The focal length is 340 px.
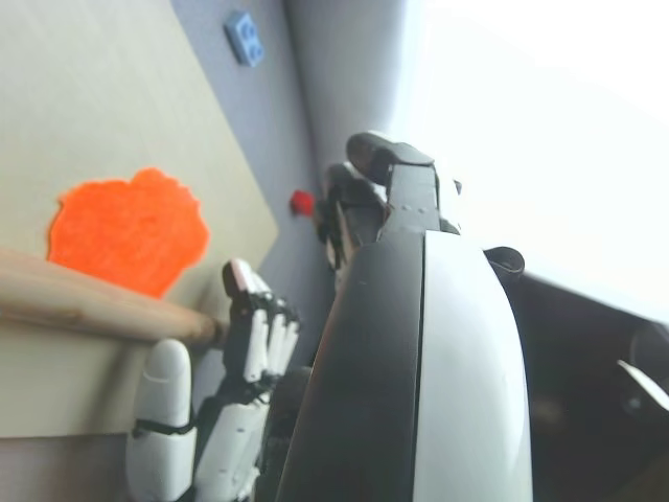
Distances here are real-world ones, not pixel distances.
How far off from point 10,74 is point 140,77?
57 millimetres

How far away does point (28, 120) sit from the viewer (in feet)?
0.450

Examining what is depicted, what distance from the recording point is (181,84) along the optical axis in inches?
7.76

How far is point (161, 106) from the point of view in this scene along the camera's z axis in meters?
0.191

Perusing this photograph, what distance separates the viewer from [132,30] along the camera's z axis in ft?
0.526

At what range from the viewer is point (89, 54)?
14.8 centimetres

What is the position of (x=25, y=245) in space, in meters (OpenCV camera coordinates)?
(-0.151, -0.010, 0.153)

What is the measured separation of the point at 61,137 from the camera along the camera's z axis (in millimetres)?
151

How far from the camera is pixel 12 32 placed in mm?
122

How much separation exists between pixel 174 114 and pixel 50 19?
7.2cm

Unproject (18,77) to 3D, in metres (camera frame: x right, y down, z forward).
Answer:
(-0.132, -0.074, 0.129)

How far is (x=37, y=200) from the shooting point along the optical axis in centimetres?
15.1

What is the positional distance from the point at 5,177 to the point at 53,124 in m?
0.029

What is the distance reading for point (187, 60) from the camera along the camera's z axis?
195mm

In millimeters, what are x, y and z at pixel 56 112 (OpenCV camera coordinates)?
(-130, -67, 146)

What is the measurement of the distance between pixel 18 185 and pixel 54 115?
0.034 m
